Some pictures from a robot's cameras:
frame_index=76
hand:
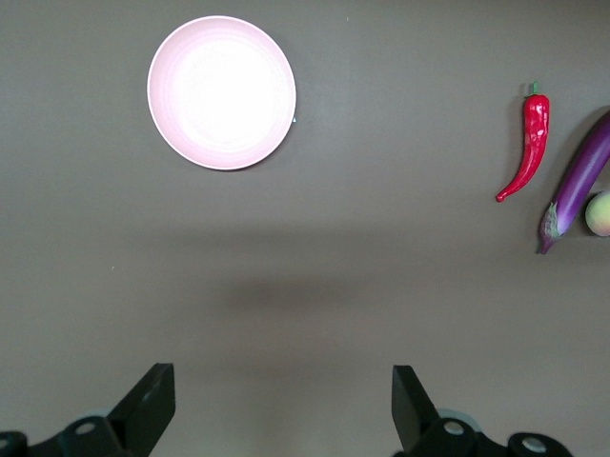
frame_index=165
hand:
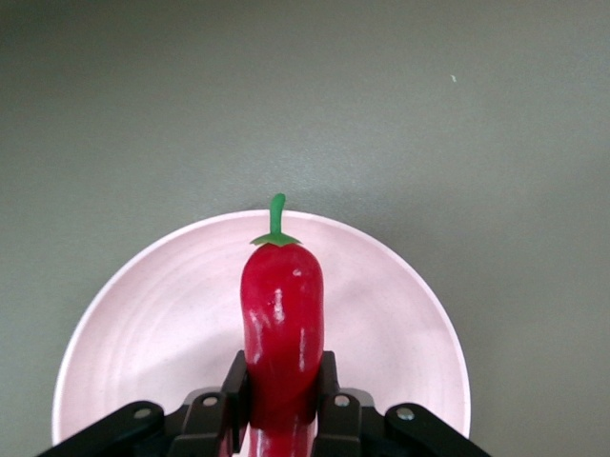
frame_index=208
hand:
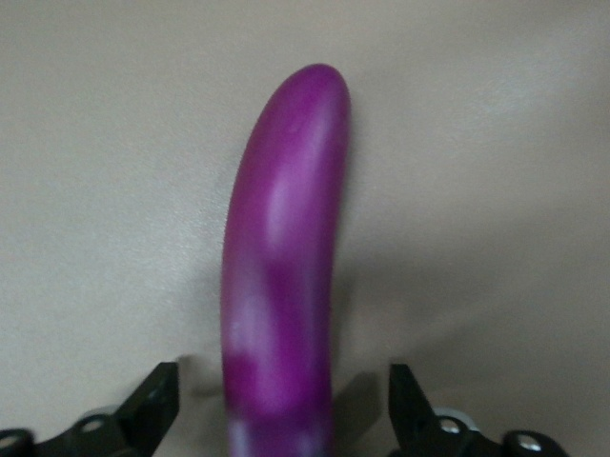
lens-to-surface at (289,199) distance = 12.6 centimeters
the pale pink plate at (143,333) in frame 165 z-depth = 18.6 centimeters
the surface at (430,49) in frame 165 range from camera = 20.5 centimeters
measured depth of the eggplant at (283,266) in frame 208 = 12.5 centimeters
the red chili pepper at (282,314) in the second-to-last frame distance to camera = 12.7 centimeters
